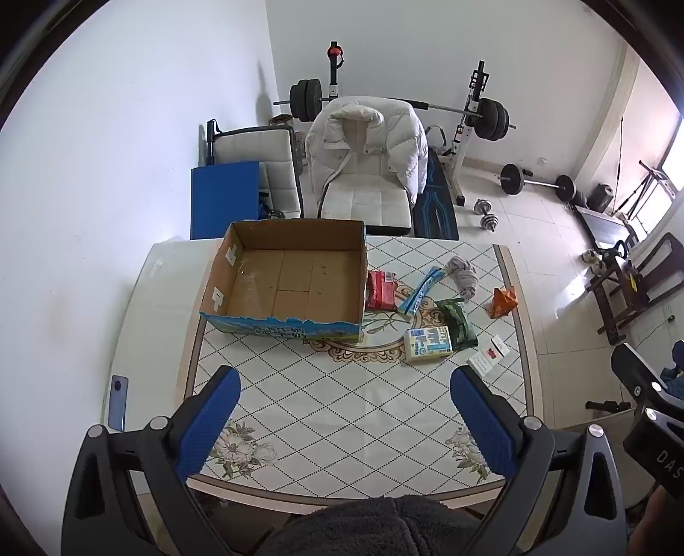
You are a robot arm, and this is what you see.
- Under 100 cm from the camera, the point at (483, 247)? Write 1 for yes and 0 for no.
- 1
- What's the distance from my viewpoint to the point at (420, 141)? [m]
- 1.087 m, roughly.
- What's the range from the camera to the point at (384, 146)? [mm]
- Close to 1159 mm.
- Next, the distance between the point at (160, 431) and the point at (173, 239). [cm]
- roughly 102.5 cm
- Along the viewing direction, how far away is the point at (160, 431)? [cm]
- Approximately 6.3 cm.
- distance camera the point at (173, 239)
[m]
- It's 0.849 m away.
